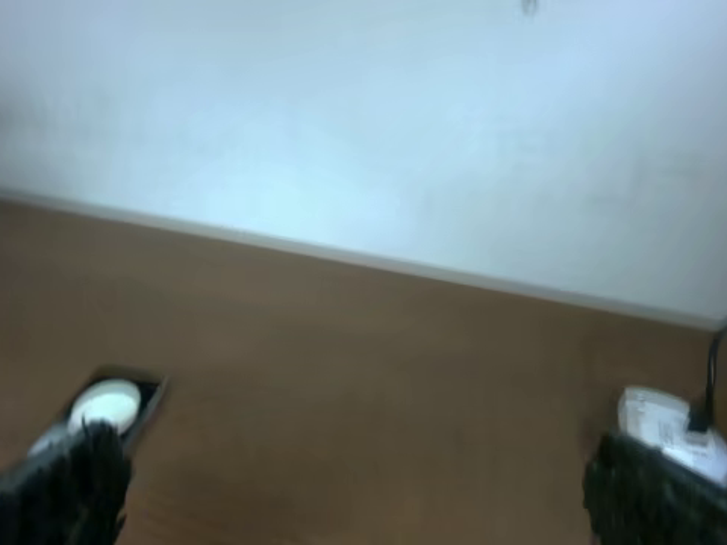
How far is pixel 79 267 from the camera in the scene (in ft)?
2.077

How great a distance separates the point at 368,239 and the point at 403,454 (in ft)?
1.070

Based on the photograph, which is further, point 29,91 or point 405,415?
point 29,91

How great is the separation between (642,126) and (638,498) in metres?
0.542

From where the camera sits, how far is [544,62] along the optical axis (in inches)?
20.19

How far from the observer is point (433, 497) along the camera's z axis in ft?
1.265

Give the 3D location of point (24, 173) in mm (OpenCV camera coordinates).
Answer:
(-539, -158, 775)

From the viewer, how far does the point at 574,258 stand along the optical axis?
24.11 inches

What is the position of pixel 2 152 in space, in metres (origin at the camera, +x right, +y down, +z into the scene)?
(-0.567, -0.189, 0.763)

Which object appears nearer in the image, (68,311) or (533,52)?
(533,52)

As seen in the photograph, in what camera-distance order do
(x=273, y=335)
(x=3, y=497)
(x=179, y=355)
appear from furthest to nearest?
(x=273, y=335), (x=179, y=355), (x=3, y=497)

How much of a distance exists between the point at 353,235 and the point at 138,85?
0.346m

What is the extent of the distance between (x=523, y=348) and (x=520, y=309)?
0.247 feet

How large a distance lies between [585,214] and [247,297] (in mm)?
416

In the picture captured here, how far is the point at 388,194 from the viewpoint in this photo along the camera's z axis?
0.633m

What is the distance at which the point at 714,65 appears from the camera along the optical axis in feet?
1.562

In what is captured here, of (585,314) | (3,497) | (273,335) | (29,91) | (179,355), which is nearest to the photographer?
(3,497)

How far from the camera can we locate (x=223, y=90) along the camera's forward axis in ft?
2.027

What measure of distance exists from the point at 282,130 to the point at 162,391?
0.347 metres

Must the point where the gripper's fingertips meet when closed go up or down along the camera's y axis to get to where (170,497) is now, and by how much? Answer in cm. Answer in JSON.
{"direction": "down", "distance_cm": 13.7}

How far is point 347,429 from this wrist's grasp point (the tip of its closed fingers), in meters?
0.358

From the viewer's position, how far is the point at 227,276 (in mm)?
633

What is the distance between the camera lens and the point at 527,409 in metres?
0.470

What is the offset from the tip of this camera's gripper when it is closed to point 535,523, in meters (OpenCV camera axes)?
(0.131, 0.156, 0.278)

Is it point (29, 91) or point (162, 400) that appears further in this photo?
point (29, 91)

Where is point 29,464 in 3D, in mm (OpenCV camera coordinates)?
(-50, 29, 73)

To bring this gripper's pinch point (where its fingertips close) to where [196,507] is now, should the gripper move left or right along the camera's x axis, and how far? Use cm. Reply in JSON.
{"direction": "left", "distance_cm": 12.5}
